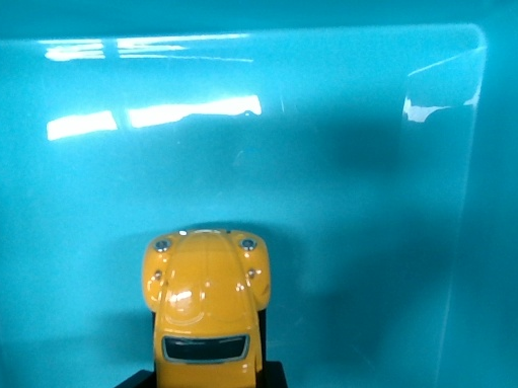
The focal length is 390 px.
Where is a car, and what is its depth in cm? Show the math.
Position in the image: (205, 276)
Opposite edges: (154, 357), (263, 357)
Span in pixels = 263 − 154 = 109 px
True span ≈ 3.8 cm
Depth = focal length × true span ÷ span in pixels = 390 × 3.8 ÷ 109 = 13.6 cm
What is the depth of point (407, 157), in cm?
16.6
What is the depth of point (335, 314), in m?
0.19
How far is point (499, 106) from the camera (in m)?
0.15
